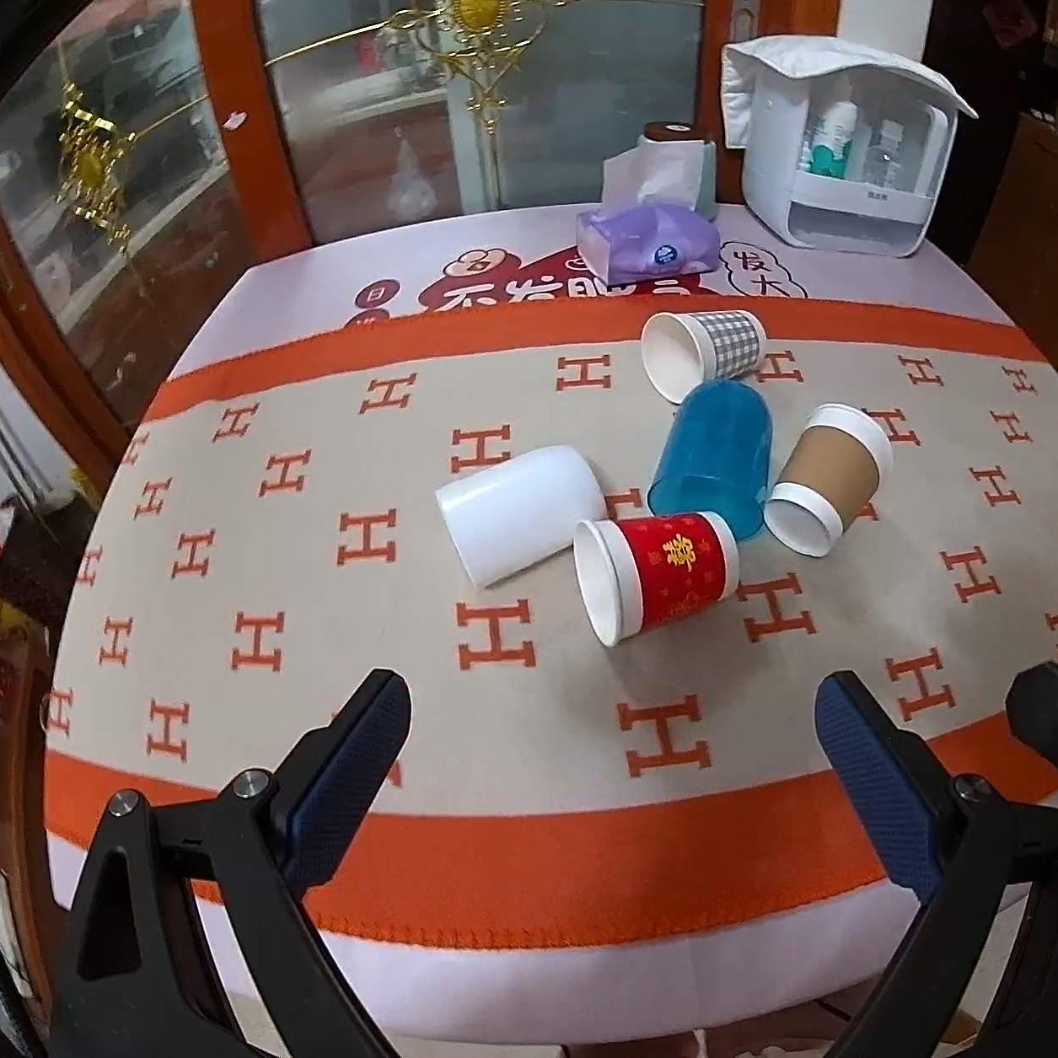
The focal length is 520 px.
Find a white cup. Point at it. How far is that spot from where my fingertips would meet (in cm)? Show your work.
Where the fingertips would meet: pixel (605, 669), depth: about 13.1 cm
White cup: pixel (517, 512), depth: about 29.2 cm
Ahead = object depth - fingertip depth = 29.2 - 13.1 = 16.1 cm
Right of the fingertips: about -5.0 cm
Down from the fingertips: about -4.7 cm
Total distance = sqrt(ahead^2 + right^2 + down^2) = sqrt(16.1^2 + (-5.0)^2 + (-4.7)^2) = 17.5 cm
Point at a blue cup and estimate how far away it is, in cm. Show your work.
Location: (718, 447)
Edge pixels: (667, 439), (768, 470)
Span in the image = sqrt((768 - 667)^2 + (470 - 439)^2) = 106 px
Real span: about 6.7 cm
Depth = focal length * real span / span in the image = 520 * 6.7 / 106 = 32.9 cm
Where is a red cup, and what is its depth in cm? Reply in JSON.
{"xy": [643, 572], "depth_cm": 26.0}
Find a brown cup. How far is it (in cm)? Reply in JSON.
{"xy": [840, 459], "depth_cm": 30.3}
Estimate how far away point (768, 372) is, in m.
0.436
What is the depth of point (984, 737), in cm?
26.0
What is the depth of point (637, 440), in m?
0.389
